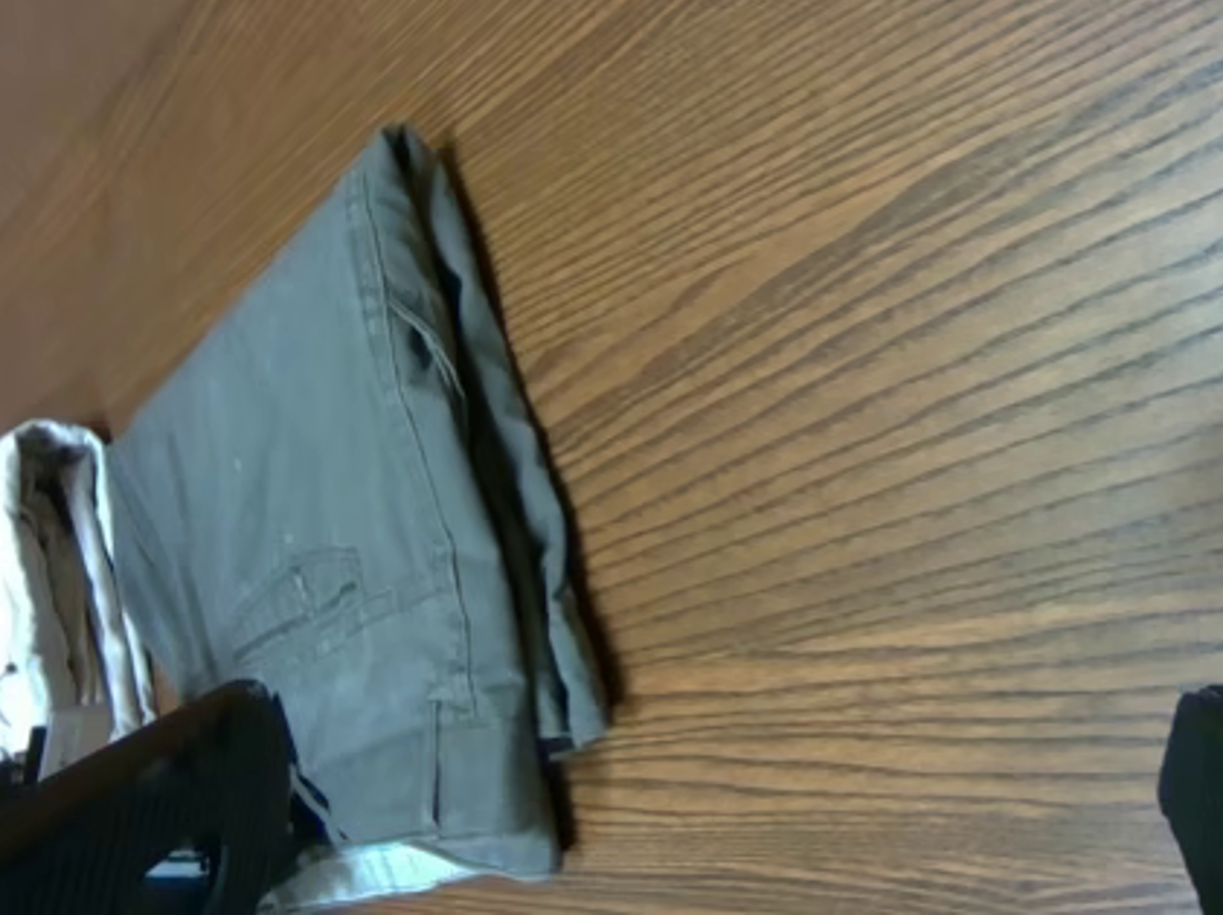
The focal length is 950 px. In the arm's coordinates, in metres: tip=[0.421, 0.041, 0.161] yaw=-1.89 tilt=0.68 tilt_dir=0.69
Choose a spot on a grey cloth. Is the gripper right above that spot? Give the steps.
Grey cloth: pixel (344, 550)
Spot straight below the gripper: (1116, 481)
Offset right in the image ≈ -0.312 m
Offset up in the image ≈ -0.063 m
Image right, in the arm's axes = (cos(yaw), sin(yaw)) = (cos(-1.89), sin(-1.89)) = (-0.314, -0.949)
Image up, in the arm's axes = (-sin(yaw), cos(yaw)) = (0.949, -0.314)
Move = offset right · image right + offset up · image up = -0.312 · (-0.314, -0.949) + (-0.063) · (0.949, -0.314) = (0.038, 0.316) m
Target = tip + move = (0.421, 0.041) + (0.038, 0.316) = (0.459, 0.357) m
Distance to move = √(0.038² + 0.316²) = 0.318 m
Lined up (within 0.02 m)? 0.318 ≥ 0.02, so no
